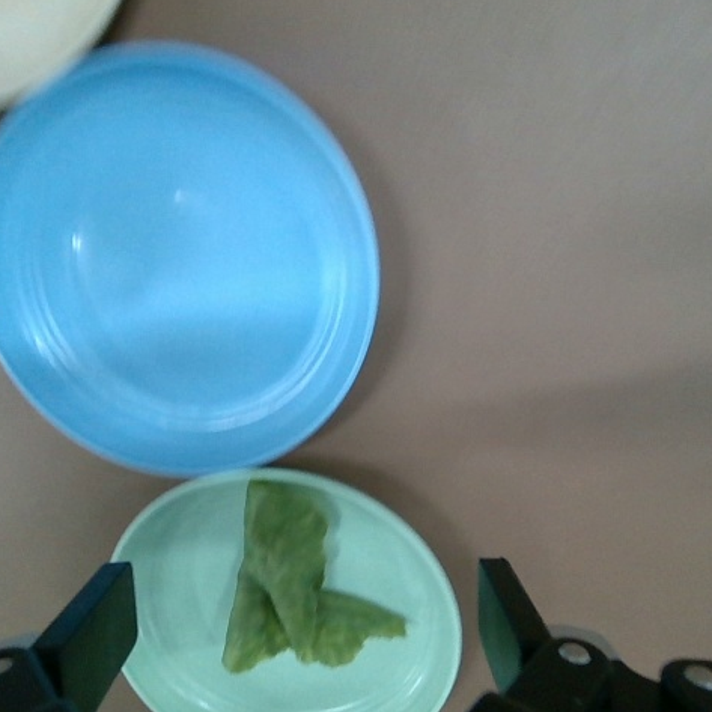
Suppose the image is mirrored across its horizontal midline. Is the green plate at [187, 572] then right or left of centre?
Left.
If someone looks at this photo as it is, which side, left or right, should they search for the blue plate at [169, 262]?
Left.
